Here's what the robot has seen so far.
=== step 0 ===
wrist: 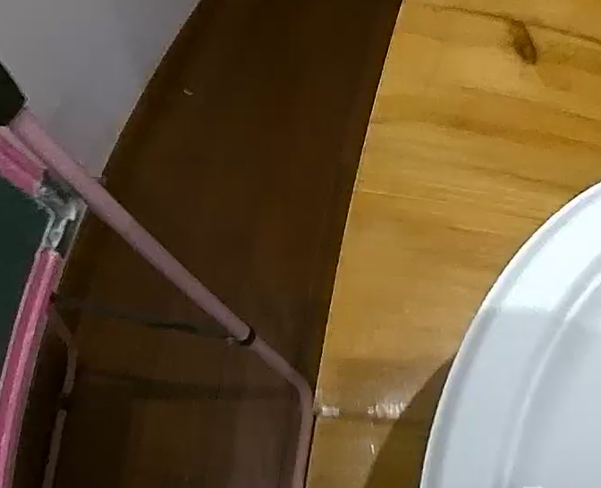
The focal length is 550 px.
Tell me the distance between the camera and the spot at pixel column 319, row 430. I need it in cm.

About 18.9 centimeters.

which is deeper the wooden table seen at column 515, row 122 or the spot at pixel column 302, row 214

Looks like the spot at pixel column 302, row 214.

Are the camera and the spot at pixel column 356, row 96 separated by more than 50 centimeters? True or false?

true

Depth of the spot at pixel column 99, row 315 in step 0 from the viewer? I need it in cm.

Looks like 97.0 centimeters.

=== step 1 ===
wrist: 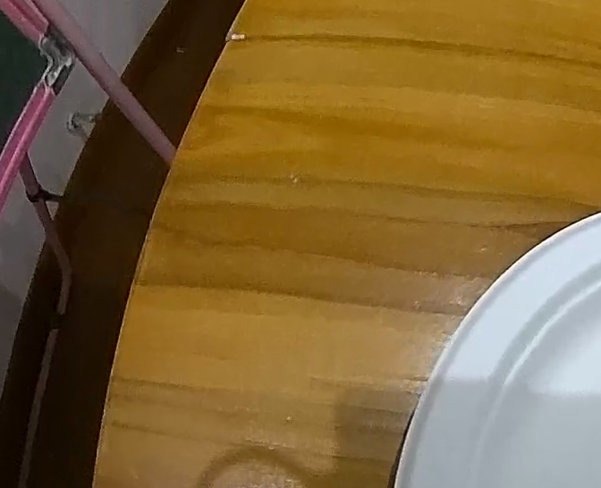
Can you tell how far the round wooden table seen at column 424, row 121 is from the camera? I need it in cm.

20.7 centimeters, roughly.

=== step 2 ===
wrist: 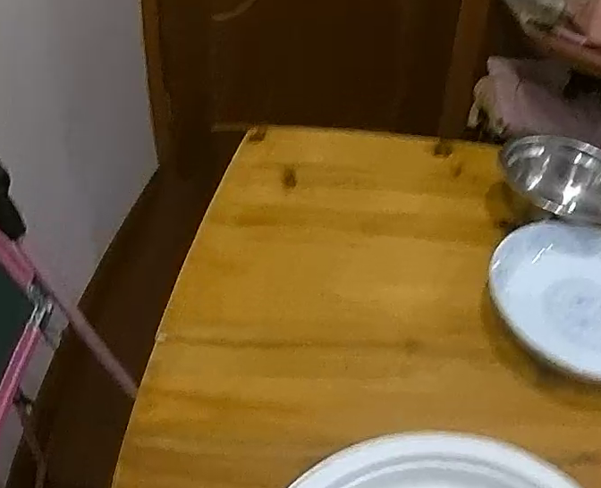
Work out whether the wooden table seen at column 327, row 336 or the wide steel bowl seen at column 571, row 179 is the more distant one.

It would be the wide steel bowl.

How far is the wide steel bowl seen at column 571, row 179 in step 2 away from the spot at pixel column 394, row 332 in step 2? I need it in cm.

Close to 27.9 centimeters.

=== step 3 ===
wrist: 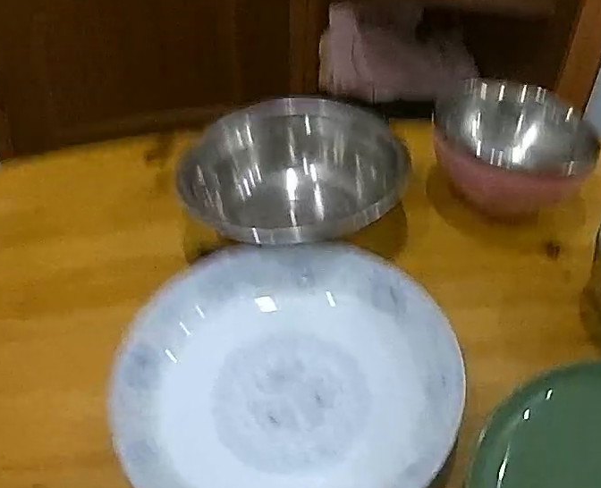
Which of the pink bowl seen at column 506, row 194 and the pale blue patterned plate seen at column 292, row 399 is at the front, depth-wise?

Looks like the pale blue patterned plate.

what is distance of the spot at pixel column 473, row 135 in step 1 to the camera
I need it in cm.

Approximately 20.1 centimeters.

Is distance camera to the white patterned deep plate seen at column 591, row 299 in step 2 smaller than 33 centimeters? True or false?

false

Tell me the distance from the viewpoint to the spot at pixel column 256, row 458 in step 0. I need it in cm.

Roughly 83.2 centimeters.

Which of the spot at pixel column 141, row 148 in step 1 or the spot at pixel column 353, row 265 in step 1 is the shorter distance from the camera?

That's the spot at pixel column 353, row 265 in step 1.

